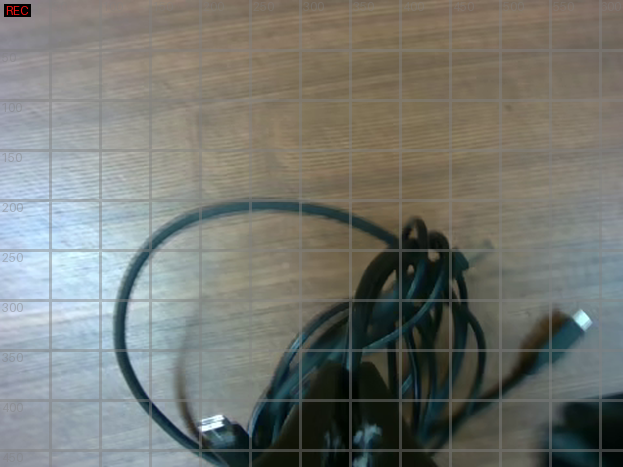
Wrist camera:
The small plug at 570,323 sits 199mm from the camera.
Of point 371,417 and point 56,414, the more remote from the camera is point 56,414.
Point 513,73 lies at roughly 217mm from the camera.
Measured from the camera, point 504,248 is 206mm away.
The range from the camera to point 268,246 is 210mm.
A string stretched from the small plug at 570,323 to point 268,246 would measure 156mm.
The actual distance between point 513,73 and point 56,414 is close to 282mm.
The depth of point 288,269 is 208mm.
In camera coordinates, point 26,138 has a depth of 220mm.
